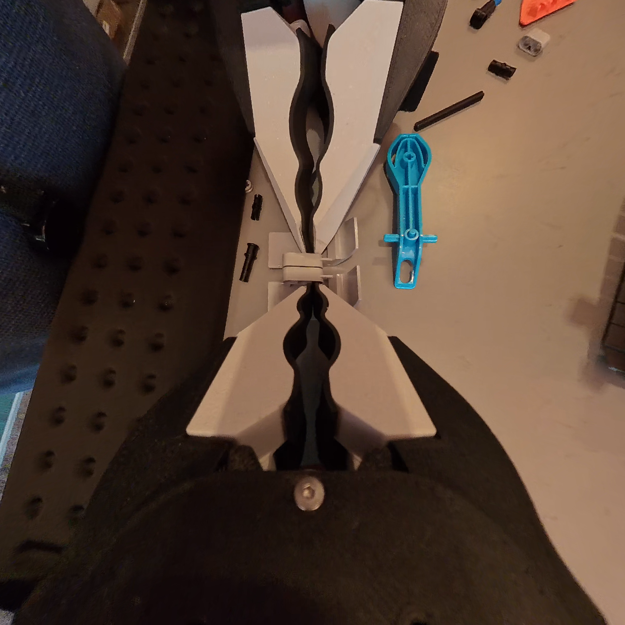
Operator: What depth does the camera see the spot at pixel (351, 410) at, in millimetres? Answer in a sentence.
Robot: Looking through the camera, the spot at pixel (351, 410) is about 69 millimetres away.
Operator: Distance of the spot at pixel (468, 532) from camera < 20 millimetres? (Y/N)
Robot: N
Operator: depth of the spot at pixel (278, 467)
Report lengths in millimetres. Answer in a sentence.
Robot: The camera is separated from the spot at pixel (278, 467) by 138 millimetres.
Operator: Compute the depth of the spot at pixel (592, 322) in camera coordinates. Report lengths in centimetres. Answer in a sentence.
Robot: The spot at pixel (592, 322) is at a depth of 13.5 centimetres.
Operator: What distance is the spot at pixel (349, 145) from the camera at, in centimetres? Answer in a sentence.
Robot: Relative to the camera, the spot at pixel (349, 145) sits at a depth of 11.4 centimetres.
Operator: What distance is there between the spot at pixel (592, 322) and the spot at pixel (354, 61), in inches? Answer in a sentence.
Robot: The real-world distance between the spot at pixel (592, 322) and the spot at pixel (354, 61) is approximately 6.6 inches.
